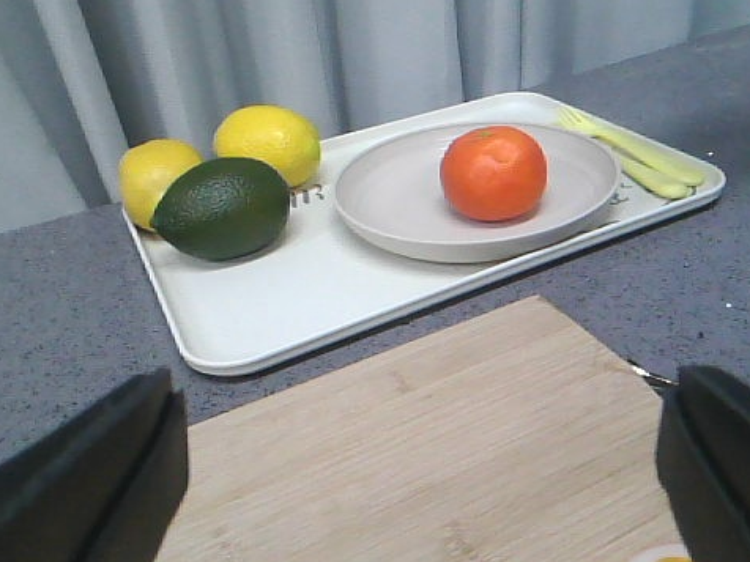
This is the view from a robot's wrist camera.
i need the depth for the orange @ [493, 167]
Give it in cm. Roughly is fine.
approximately 48 cm
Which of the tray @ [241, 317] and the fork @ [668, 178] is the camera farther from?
the fork
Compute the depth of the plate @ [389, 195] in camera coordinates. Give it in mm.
approximately 579 mm
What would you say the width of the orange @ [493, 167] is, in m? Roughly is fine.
approximately 0.07 m
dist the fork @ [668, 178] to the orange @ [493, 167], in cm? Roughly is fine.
approximately 14 cm
